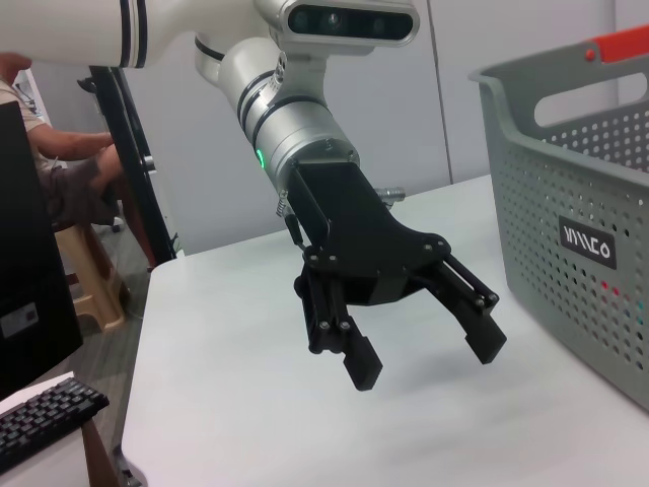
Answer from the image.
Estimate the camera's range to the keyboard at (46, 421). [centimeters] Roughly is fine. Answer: Approximately 84 centimeters
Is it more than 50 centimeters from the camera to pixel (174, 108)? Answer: Yep
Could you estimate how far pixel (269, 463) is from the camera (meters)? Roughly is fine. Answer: Approximately 0.41 meters
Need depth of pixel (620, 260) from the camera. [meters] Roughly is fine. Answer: Approximately 0.35 meters
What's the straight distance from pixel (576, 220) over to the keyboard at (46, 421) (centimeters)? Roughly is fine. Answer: Approximately 74 centimeters
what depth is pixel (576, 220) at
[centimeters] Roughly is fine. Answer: Approximately 38 centimeters
